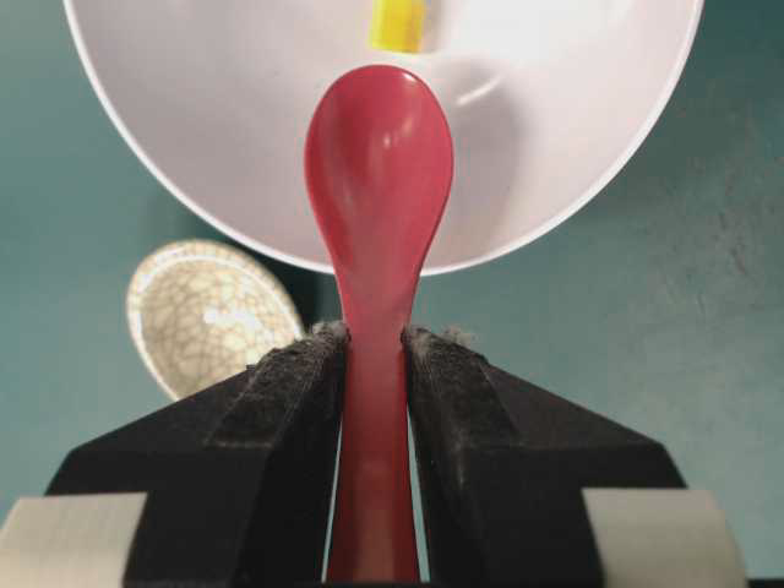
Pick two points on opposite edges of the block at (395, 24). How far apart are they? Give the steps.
True size ~ 1.5 cm
Opposite edges: (371, 23), (423, 27)
Size in the image = sqrt((423 - 371)**2 + (27 - 23)**2) = 52 px
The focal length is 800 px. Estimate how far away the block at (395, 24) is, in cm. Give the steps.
Distance = focal length * true size / size in the image = 800 * 1.5 / 52 = 23.1 cm
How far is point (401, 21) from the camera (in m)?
0.225
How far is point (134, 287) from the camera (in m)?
0.276
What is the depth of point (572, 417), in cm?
9.4
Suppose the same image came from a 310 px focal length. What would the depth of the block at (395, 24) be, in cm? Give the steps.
Distance = focal length * true size / size in the image = 310 * 1.5 / 52 = 8.9 cm
